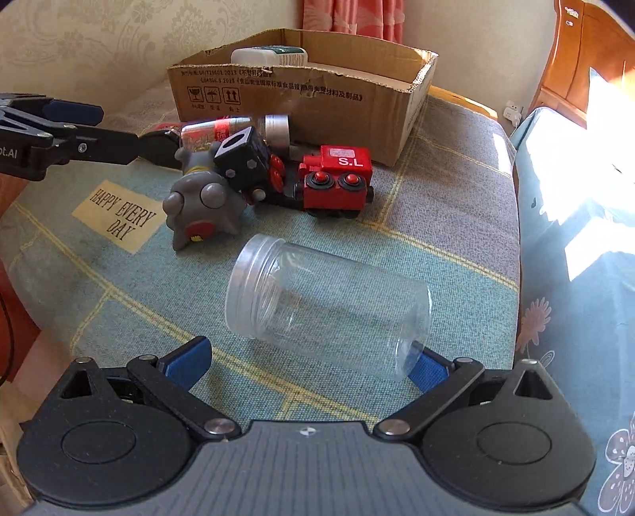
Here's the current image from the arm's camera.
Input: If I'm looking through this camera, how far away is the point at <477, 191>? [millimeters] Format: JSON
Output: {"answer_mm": 239}
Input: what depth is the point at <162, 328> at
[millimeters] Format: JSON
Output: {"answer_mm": 164}
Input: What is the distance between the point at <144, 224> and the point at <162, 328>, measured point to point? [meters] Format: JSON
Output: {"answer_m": 0.097}
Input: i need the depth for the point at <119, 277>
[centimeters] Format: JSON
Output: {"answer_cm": 18.3}
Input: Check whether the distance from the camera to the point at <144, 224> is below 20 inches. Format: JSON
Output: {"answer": true}
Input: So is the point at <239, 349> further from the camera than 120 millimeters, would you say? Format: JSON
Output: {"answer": true}
